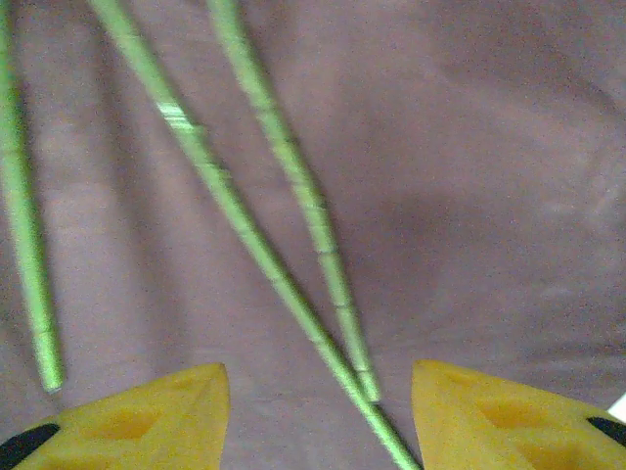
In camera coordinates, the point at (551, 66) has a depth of 11.5cm.
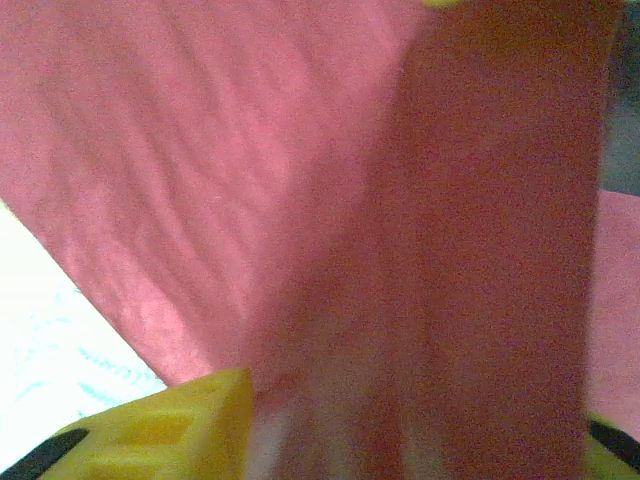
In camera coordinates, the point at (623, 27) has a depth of 11.9cm.
